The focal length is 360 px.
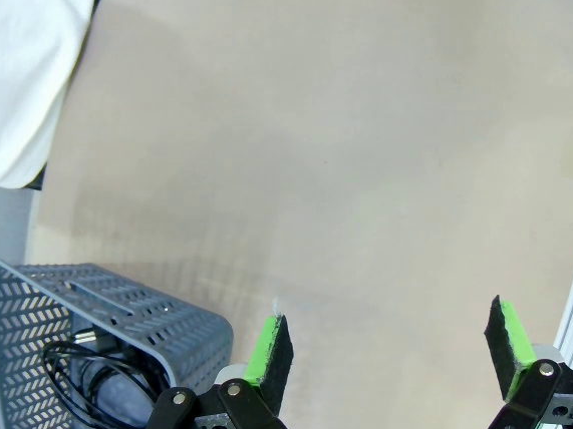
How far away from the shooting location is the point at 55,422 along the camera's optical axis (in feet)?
1.132

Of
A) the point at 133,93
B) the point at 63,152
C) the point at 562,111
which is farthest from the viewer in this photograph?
the point at 63,152

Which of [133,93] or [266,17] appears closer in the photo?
[266,17]

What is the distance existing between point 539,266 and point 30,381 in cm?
53.7

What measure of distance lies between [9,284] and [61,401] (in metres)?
0.172

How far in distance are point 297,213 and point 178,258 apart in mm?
127

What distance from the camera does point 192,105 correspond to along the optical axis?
34.6cm

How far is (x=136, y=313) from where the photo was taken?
0.269 metres

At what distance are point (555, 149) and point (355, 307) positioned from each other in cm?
23.7

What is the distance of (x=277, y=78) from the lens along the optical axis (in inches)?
12.86

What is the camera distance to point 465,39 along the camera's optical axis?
286 mm

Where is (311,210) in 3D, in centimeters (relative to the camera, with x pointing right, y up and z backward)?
(2.2, 0.3, -31.7)

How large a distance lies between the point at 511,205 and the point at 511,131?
6.7cm

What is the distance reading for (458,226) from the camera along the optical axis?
0.943ft

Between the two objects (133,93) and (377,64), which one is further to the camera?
(133,93)

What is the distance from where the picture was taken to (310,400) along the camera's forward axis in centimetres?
31.3

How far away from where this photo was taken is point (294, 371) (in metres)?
0.317

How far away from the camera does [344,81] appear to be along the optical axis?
31.2cm

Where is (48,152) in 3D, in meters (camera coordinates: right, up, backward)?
(-0.317, 0.081, -0.408)

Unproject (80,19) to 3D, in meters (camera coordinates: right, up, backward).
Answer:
(-0.264, 0.247, -0.364)

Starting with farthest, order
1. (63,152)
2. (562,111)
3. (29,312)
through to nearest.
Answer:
(63,152) > (29,312) > (562,111)

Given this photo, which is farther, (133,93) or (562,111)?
(133,93)

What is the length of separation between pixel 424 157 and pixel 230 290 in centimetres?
21.2
